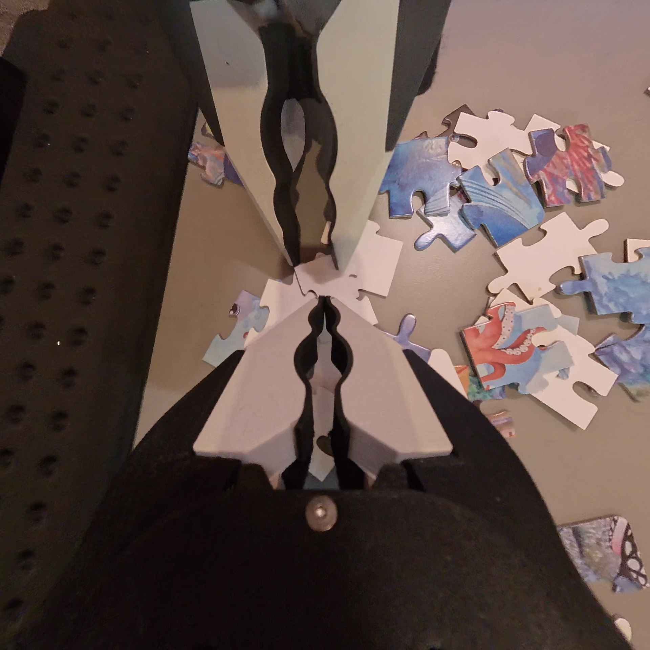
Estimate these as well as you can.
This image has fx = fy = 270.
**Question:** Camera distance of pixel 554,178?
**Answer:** 0.158 meters

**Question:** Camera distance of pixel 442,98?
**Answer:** 0.170 meters

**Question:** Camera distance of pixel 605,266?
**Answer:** 0.150 meters

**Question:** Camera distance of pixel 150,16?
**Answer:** 0.164 meters

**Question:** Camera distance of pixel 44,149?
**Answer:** 0.156 meters

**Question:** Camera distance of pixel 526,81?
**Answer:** 0.169 meters

